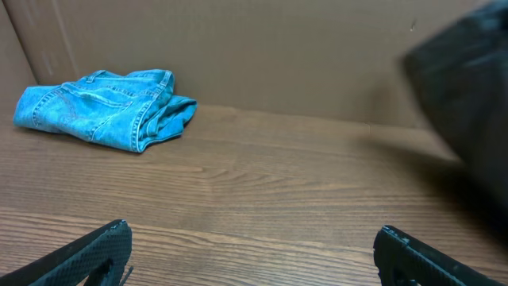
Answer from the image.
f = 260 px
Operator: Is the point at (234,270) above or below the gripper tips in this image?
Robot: below
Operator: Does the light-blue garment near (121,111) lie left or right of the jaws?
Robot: left
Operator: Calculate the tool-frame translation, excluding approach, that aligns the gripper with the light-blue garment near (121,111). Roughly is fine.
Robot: 0.23 metres to the left, then 0.07 metres down
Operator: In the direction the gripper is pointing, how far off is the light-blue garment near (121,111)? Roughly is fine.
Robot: 0.35 metres
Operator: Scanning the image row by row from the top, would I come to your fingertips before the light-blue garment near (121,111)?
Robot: no
